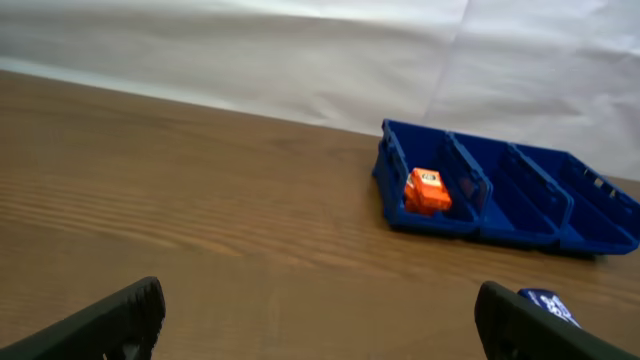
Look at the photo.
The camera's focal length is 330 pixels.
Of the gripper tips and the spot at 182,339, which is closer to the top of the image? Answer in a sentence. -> The gripper tips are closer to the top edge than the spot at 182,339.
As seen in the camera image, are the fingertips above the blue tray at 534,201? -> No.
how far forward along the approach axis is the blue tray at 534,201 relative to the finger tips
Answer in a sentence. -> Along the gripper's pointing direction, the blue tray at 534,201 lies ahead of the fingertips by 0.305 m.
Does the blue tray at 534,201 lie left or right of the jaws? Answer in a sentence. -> From the hand's current position, the blue tray at 534,201 is to the right.
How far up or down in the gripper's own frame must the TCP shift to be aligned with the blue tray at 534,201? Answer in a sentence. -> The up/down offset of the blue tray at 534,201 from the tool axis, in gripper coordinates, is 0.134 m down.
